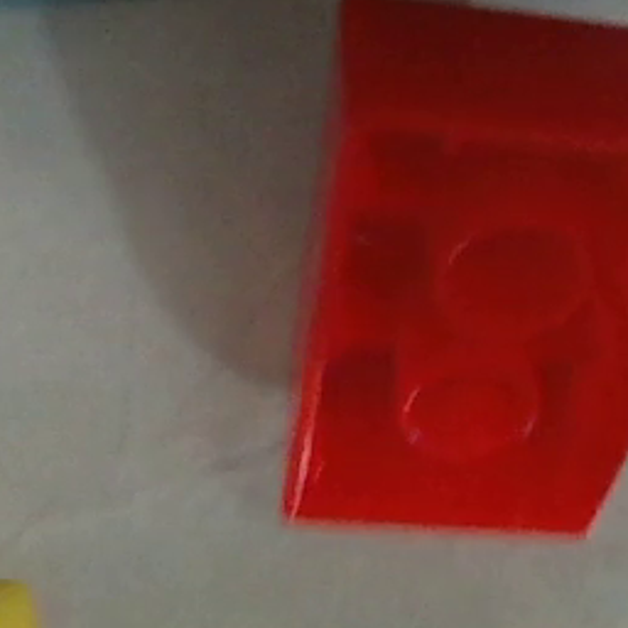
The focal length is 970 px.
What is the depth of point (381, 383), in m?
0.080
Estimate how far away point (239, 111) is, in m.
0.098
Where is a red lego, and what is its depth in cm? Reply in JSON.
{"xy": [553, 180], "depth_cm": 7.1}
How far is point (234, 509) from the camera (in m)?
0.101
